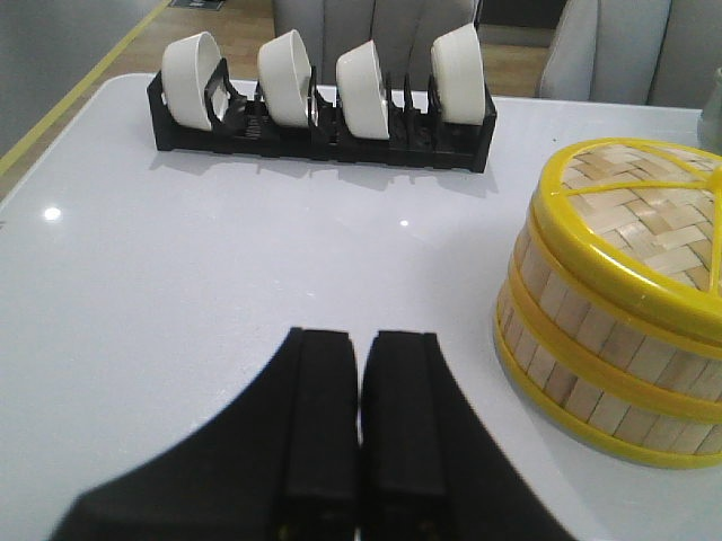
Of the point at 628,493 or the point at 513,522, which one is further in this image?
the point at 628,493

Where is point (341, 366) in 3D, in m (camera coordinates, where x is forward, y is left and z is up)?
(0.102, 0.004, -0.022)

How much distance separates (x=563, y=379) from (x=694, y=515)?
11.6 centimetres

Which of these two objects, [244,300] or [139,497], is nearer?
[139,497]

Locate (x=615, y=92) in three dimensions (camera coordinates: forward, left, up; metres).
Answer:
(1.008, -0.458, 0.276)

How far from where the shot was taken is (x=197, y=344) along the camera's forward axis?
0.446m

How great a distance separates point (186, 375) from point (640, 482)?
0.332 meters

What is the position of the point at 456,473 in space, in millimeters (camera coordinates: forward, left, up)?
(76, -13, -31)

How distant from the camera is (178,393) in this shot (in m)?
0.410

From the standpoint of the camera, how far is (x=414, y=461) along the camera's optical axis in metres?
0.078

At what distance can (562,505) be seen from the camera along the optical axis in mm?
366

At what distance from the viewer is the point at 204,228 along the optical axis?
0.563m

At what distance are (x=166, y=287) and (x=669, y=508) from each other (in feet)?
1.378

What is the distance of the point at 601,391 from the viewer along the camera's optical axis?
37.2 centimetres

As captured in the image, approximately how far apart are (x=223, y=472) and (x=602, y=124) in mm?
855

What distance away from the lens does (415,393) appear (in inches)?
3.71

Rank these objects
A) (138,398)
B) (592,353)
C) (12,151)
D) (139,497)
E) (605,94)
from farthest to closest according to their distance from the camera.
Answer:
1. (12,151)
2. (605,94)
3. (138,398)
4. (592,353)
5. (139,497)

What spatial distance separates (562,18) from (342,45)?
2.150 feet

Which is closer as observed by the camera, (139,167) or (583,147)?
(583,147)

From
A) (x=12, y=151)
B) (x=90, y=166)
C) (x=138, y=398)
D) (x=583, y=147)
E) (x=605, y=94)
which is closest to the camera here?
(x=138, y=398)

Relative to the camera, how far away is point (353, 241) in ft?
1.849

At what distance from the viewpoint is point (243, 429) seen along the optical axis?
8.1cm

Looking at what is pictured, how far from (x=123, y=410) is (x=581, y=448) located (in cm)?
32.8
